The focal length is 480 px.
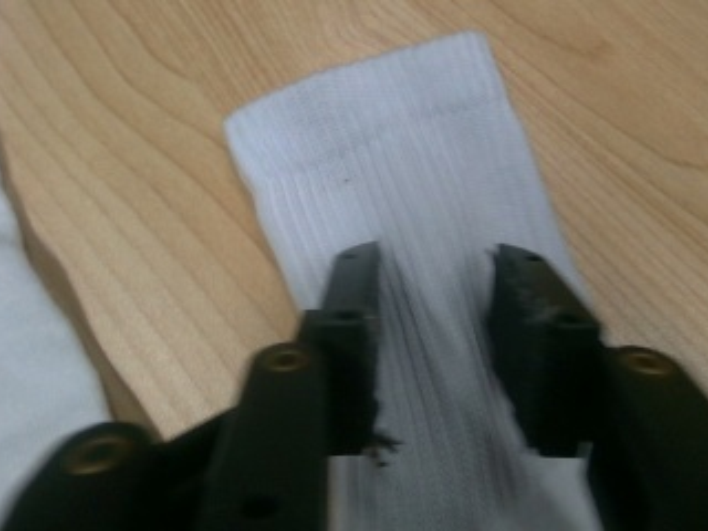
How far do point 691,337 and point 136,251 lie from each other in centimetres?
13.4

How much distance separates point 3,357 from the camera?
11.2 centimetres

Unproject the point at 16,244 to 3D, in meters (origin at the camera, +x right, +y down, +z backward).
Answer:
(-0.079, -0.005, -0.118)

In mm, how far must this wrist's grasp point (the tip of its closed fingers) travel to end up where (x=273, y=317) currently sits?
36

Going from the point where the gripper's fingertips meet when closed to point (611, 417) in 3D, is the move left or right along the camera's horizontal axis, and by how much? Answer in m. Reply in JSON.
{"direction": "right", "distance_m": 0.016}

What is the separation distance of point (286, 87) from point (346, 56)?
0.073 feet

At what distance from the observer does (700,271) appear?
4.34 inches

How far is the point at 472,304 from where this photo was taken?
9.5 cm

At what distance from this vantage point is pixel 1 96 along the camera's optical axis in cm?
13.4

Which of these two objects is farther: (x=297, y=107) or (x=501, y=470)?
(x=297, y=107)

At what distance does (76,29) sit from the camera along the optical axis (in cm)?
13.8

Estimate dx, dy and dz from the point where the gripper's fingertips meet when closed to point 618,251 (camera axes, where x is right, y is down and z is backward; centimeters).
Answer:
(4.8, -1.0, -0.1)

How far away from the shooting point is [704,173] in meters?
0.116

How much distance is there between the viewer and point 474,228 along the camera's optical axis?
99 millimetres

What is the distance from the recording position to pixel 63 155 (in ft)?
0.421

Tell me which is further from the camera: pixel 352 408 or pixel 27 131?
pixel 27 131

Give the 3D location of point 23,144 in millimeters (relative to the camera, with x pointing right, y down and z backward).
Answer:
(-85, -31, -130)

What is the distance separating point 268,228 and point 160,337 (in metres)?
0.035

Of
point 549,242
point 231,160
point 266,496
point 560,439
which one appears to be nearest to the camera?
point 266,496

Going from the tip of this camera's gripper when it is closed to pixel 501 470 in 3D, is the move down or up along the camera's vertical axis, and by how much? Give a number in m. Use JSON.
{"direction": "down", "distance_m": 0.031}

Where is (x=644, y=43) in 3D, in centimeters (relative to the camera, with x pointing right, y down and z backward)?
(8.1, -6.2, -12.7)

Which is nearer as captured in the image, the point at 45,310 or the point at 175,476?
the point at 175,476

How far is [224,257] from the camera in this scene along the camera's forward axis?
0.118 metres

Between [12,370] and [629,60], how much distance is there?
171 mm

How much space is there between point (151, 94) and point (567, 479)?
13.4cm

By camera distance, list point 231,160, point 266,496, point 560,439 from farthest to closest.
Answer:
point 231,160, point 560,439, point 266,496

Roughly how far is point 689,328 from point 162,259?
0.414 feet
